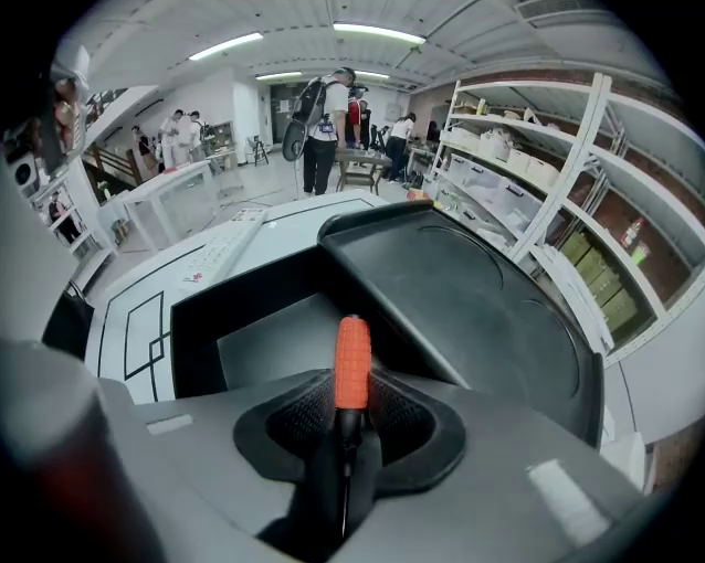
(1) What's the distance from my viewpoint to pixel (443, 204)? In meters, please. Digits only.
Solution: 1.959
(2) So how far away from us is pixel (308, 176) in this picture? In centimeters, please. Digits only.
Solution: 189.4
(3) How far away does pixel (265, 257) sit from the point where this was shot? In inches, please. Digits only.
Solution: 8.0
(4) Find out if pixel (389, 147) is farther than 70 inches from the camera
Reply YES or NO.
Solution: YES
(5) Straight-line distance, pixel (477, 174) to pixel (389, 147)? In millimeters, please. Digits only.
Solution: 2308
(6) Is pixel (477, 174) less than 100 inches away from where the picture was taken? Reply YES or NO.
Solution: YES
